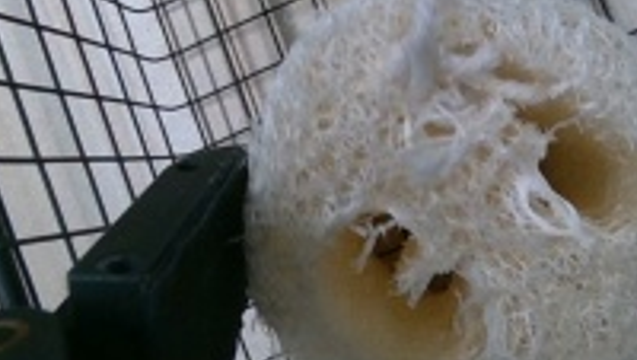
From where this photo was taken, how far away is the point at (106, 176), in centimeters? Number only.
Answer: 18.5
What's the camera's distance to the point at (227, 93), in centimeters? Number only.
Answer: 17.8
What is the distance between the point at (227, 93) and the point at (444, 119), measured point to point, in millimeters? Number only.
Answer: 107
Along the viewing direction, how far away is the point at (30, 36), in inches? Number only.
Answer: 7.4
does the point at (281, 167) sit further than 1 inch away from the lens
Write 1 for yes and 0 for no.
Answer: 1
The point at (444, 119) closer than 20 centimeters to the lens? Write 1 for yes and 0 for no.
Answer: 1
